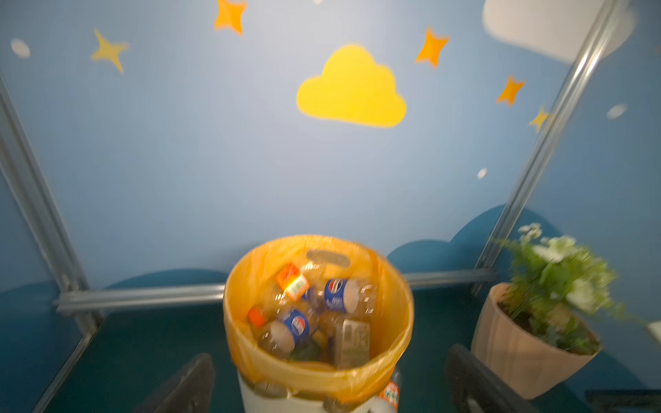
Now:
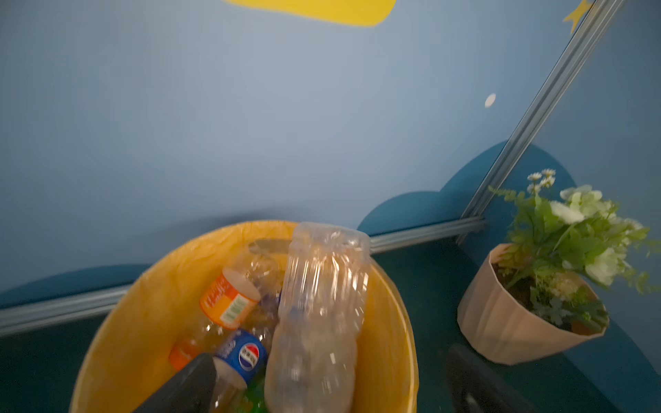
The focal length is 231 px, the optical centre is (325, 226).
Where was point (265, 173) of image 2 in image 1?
[315, 212]
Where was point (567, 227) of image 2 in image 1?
[547, 264]
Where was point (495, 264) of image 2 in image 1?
[500, 303]
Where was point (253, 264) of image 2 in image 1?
[308, 266]
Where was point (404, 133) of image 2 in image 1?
[415, 191]
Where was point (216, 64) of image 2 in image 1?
[299, 146]
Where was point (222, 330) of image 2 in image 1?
[285, 302]
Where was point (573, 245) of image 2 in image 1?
[555, 278]
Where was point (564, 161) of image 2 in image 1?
[551, 219]
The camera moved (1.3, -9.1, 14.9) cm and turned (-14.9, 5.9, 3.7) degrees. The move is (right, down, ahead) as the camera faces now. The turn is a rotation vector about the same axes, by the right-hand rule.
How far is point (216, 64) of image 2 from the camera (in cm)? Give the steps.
Same point in image 1: (299, 146)
Lens distortion: small, but non-square pixels can throw off triangulation
Estimated depth: about 27.8 cm
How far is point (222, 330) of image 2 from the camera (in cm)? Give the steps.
Same point in image 1: (285, 302)
Lens distortion: small, but non-square pixels can throw off triangulation
Estimated depth: about 28.1 cm
